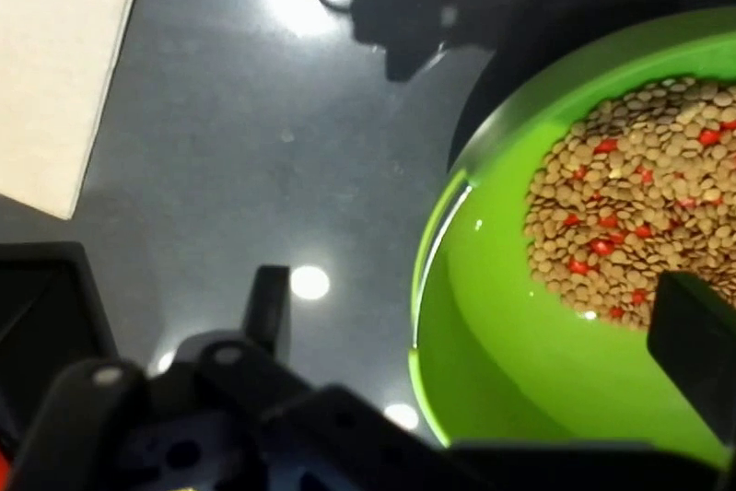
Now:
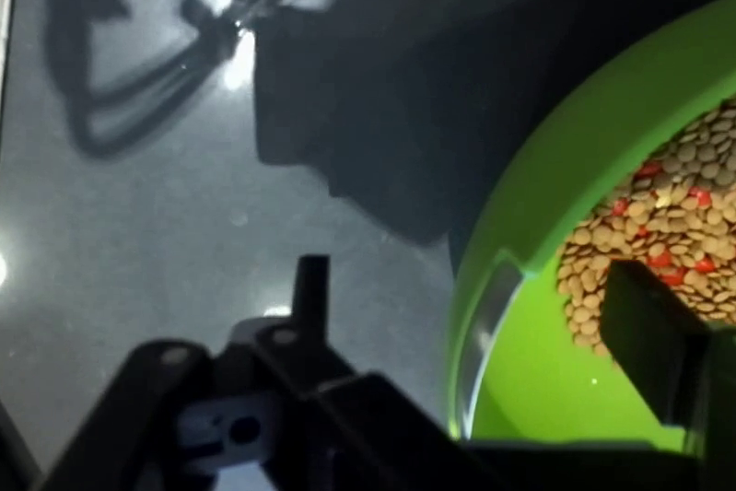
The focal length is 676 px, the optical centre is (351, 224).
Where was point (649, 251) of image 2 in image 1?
[600, 212]
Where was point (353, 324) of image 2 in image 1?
[361, 236]
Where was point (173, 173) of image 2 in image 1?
[244, 92]
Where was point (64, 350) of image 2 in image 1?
[139, 218]
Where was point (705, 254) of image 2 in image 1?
[644, 222]
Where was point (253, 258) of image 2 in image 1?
[294, 169]
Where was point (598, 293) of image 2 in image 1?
[556, 240]
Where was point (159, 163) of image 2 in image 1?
[235, 83]
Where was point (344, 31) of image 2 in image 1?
[390, 3]
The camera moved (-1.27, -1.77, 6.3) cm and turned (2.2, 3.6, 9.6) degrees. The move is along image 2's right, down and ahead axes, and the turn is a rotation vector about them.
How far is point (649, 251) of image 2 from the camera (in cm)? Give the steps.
In image 1: (600, 212)
Lens distortion: small
Without the rotation = (600, 212) rotated by (-2.2, -3.6, -9.6) degrees = (550, 201)
Disparity in x = 550 - 649 = -99 px
Pixels from centre = 550 - 351 = 199 px
Depth = (focal length · move right - pixels from centre · move ahead) / disparity = (676 · (-1.27) - 199 · 6.3) / (-99) = (-858.52 - 1253.7) / (-99) = -2112.22 / (-99) = 21.3 cm
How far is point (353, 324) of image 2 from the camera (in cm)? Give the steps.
In image 1: (361, 236)
Lens distortion: small
Without the rotation = (361, 236) rotated by (-2.2, -3.6, -9.6) degrees = (323, 264)
Disparity in y = 264 - 324 = -60 px
Pixels from centre = 264 - 224 = 40 px
Depth = (focal length · move down - pixels from centre · move ahead) / disparity = (676 · (-1.77) - 40 · 6.3) / (-60) = (-1196.52 - 252) / (-60) = -1448.52 / (-60) = 24.1 cm
